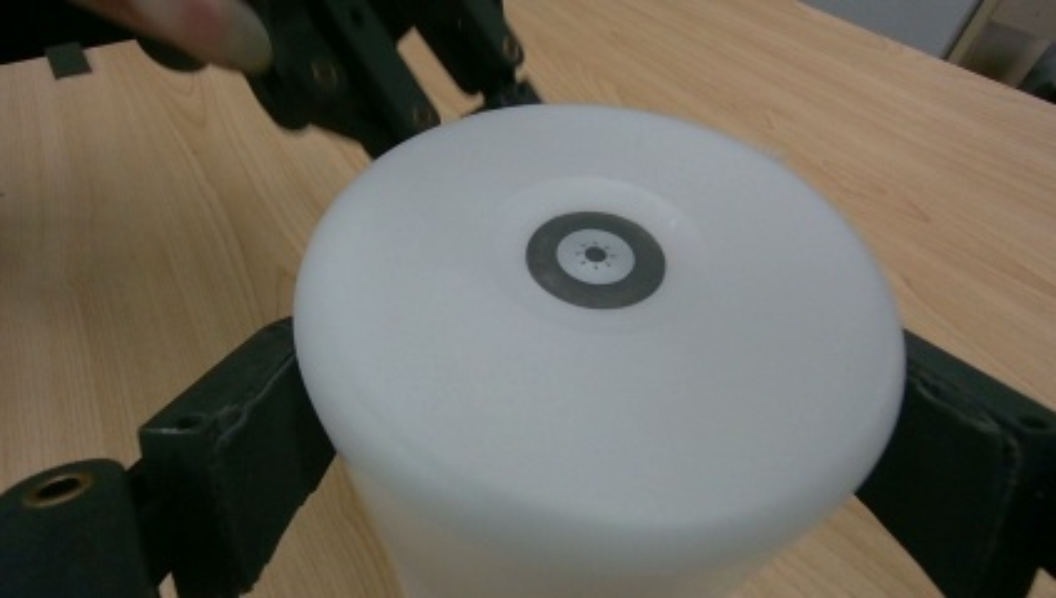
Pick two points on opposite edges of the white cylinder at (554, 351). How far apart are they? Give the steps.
Physical span ~ 7.3 cm
Edge pixels: (297, 351), (900, 351)
Span in the image = 900 - 297 = 603 px
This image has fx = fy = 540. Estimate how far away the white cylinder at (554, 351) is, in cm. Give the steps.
Distance = focal length * physical span / span in the image = 540 * 7.3 / 603 = 6.5 cm
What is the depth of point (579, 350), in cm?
6.2
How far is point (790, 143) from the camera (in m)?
0.316
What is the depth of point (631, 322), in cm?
6.5
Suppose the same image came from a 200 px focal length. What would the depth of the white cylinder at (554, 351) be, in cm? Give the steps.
Distance = focal length * physical span / span in the image = 200 * 7.3 / 603 = 2.4 cm
